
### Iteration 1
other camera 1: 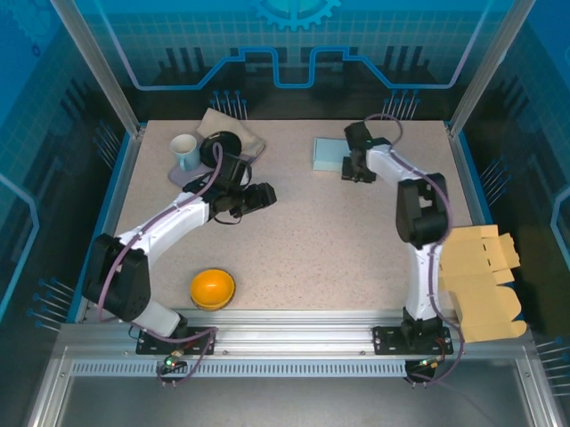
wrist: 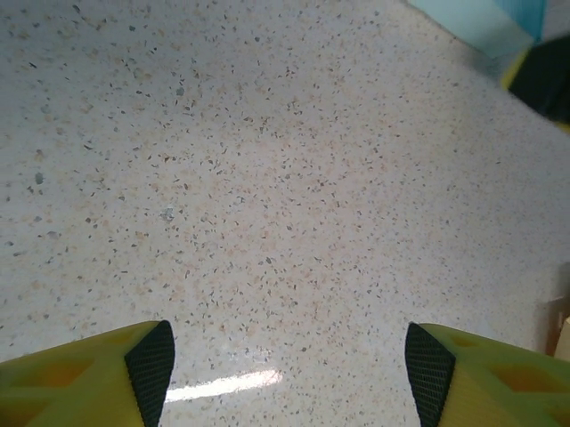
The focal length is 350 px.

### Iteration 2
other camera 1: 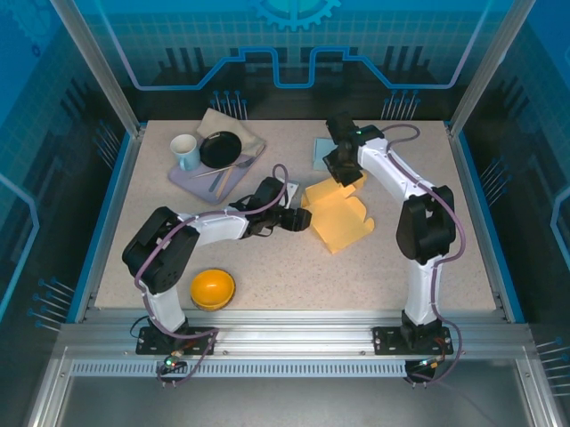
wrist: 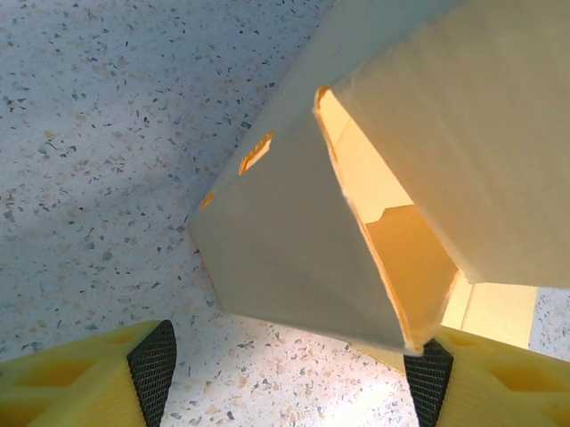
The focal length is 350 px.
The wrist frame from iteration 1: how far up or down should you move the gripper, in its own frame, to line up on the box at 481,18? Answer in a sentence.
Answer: Looking through the wrist camera, the vertical separation between the gripper's forward line and the box at 481,18 is 87 mm up.
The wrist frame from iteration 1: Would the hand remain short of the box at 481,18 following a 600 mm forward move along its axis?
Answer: no
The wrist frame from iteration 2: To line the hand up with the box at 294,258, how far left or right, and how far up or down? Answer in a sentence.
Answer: The alignment correction needed for the box at 294,258 in the gripper frame is 1 mm right and 28 mm up.
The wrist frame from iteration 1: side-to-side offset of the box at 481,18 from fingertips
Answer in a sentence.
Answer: The left-right offset of the box at 481,18 with respect to the end effector is 160 mm right.
